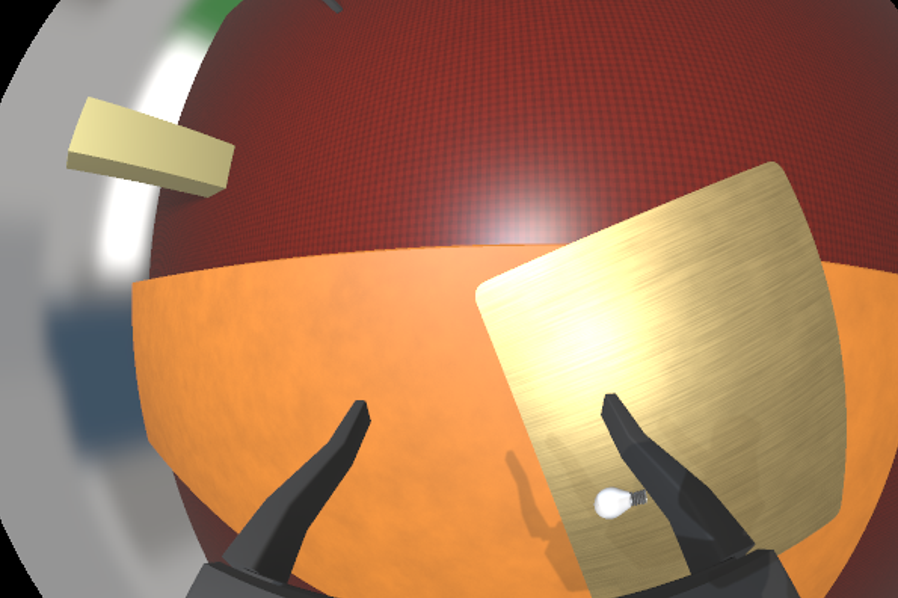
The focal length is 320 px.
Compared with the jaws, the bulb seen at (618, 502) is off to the right.
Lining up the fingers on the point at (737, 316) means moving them 8 inches right and 0 inches up.
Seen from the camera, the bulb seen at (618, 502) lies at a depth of 8 inches.
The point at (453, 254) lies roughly 7 inches from the fingertips.
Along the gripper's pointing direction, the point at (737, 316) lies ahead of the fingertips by 3 inches.
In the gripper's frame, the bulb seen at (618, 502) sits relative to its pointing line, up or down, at 5 inches down.
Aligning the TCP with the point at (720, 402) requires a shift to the right.
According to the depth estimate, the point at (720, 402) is 8 inches from the camera.
